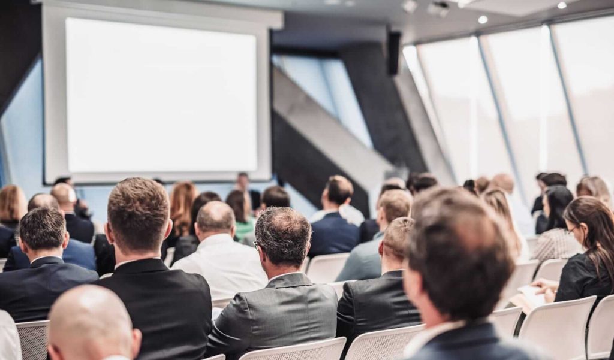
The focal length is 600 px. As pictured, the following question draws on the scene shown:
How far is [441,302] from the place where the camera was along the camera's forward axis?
1.03 metres

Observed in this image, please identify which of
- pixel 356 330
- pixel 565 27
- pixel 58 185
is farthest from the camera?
pixel 565 27

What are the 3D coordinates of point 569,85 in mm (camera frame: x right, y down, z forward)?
(4135, -1490, 9414)

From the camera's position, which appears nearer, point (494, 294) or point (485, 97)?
point (494, 294)

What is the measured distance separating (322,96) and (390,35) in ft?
10.2

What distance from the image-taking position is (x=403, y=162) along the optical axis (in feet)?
36.2

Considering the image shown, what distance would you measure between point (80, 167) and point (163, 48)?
72.9 inches

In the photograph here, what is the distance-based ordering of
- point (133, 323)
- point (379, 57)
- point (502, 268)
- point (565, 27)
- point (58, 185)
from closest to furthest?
point (502, 268) → point (133, 323) → point (58, 185) → point (565, 27) → point (379, 57)

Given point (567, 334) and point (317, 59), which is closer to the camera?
point (567, 334)

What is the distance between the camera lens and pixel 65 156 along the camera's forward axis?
7.04 m

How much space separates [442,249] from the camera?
1.00m

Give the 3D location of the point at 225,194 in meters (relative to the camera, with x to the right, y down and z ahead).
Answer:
(-1.48, 0.26, 10.89)

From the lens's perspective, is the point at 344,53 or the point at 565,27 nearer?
the point at 565,27

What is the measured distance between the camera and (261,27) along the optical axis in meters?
8.38

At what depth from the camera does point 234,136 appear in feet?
27.1

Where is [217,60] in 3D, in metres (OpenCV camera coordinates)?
(-1.20, -1.60, 8.05)

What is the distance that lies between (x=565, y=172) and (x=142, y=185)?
9036 millimetres

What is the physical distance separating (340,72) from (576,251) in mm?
8655

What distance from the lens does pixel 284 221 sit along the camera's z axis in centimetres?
240

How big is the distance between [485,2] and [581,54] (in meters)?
2.46

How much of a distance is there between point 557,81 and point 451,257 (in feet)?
31.1

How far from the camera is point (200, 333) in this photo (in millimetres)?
2088

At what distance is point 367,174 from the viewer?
10.3 metres
